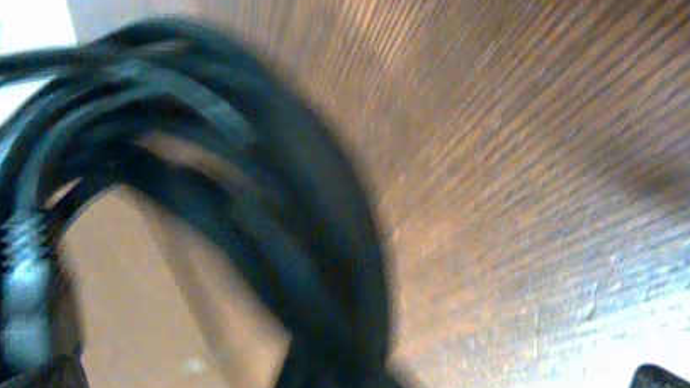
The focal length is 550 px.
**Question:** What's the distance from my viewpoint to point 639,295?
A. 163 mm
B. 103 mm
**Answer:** B.

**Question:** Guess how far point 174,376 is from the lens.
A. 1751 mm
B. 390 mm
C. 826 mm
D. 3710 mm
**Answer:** C.

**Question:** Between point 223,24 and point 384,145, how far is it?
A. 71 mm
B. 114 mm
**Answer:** B.

